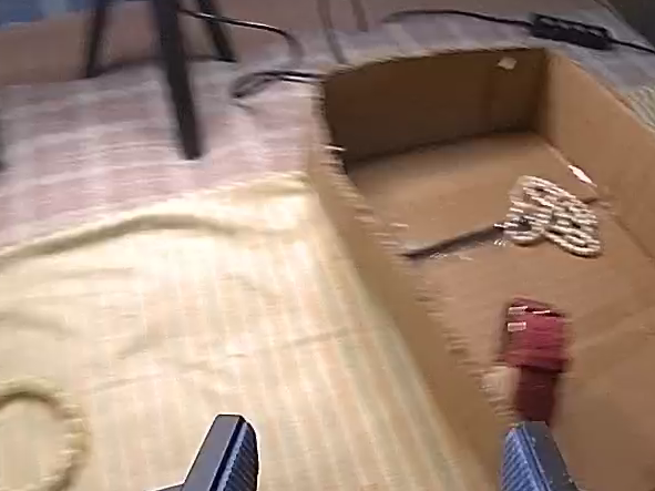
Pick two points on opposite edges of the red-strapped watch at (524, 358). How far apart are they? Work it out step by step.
True size ≈ 2.6 cm
Opposite edges: (497, 354), (566, 366)
Apparent size = √((566 − 497)² + (366 − 354)²) = 70 px
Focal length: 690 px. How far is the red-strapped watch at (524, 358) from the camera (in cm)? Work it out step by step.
Distance from the camera = focal length × true size ÷ apparent size = 690 × 2.6 ÷ 70 = 25.6 cm
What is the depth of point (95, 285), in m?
0.317
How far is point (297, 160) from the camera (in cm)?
40.0
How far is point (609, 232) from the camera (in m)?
0.377
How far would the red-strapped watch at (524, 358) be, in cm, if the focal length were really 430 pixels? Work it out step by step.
Distance from the camera = focal length × true size ÷ apparent size = 430 × 2.6 ÷ 70 = 16.0 cm
